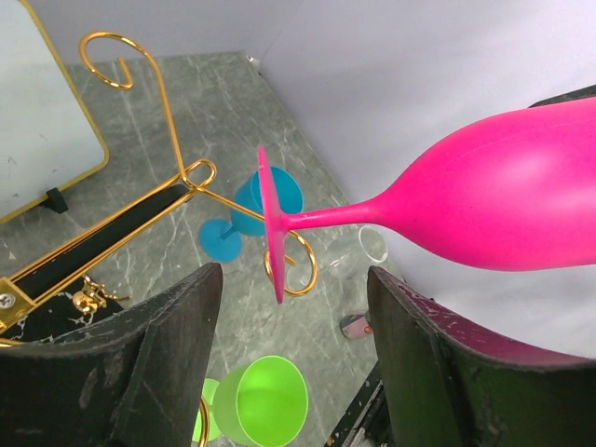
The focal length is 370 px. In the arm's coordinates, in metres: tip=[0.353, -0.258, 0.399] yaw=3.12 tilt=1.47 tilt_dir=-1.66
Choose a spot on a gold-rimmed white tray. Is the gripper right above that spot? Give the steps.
Gold-rimmed white tray: pixel (52, 144)
Going straight down, the gripper lands at: (105, 390)
Offset right in the picture ≈ -0.145 m
Offset up in the picture ≈ 0.255 m
Picture right, in the arm's axes = (cos(yaw), sin(yaw)) = (cos(3.12), sin(3.12)) = (-1.000, 0.022)
Picture up, in the arm's axes = (-sin(yaw), cos(yaw)) = (-0.022, -1.000)
Move = offset right × picture right + offset up × picture up = -0.145 × (-1.000, 0.022) + 0.255 × (-0.022, -1.000) = (0.139, -0.258) m
New position = tip + move = (0.353, -0.258) + (0.139, -0.258) = (0.492, -0.516) m
Length of the move = √(0.139² + (-0.258)²) = 0.293 m
Lined up (within 0.02 m)? 0.293 ≥ 0.02, so no
